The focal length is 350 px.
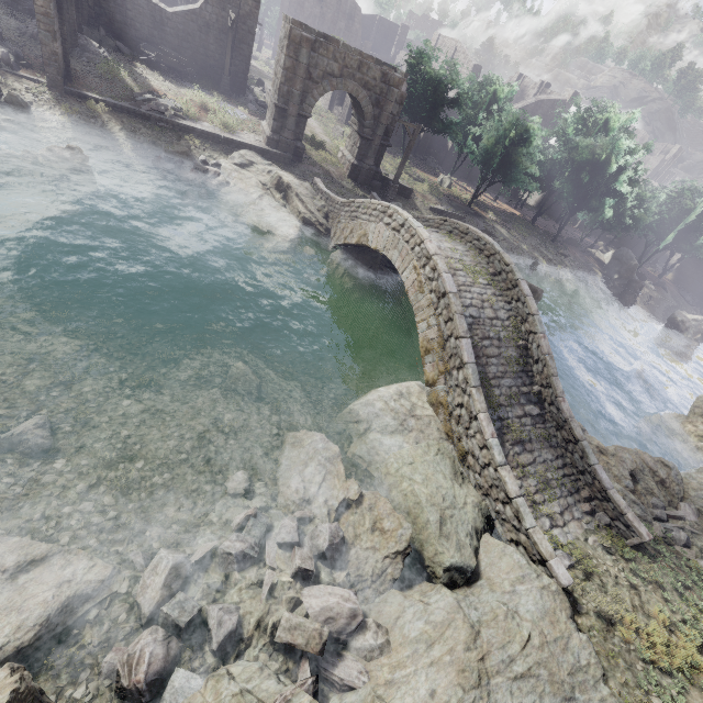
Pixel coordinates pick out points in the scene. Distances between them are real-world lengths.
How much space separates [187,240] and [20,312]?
22.8 feet

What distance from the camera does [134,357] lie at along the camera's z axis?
32.9 feet

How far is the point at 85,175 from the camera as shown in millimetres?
14211

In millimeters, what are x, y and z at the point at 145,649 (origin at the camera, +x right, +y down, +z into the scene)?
(-2907, 4209, 4961)

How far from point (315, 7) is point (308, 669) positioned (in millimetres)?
78152

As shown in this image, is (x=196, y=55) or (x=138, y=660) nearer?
(x=138, y=660)

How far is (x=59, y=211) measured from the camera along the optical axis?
13.0 m

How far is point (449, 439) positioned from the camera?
10.4 m

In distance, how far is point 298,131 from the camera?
70.3 ft

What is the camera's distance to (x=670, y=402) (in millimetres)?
24953

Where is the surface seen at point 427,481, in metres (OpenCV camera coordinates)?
(1.87, 3.20, 8.63)

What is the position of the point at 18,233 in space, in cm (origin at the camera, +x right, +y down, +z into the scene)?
(-1134, -402, 1195)

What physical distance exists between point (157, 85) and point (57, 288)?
1702cm

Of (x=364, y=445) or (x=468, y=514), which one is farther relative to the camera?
(x=364, y=445)

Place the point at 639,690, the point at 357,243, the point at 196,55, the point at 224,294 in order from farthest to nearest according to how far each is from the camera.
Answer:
the point at 196,55
the point at 357,243
the point at 224,294
the point at 639,690

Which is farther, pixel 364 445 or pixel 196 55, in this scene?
pixel 196 55

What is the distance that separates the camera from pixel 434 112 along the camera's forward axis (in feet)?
99.2

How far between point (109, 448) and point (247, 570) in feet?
13.5

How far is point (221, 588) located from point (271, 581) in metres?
0.86

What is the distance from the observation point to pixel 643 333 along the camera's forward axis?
3488cm

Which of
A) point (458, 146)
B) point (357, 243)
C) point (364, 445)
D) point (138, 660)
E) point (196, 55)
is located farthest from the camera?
point (458, 146)

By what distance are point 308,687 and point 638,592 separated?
8.18m

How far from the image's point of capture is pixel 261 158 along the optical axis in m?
20.4
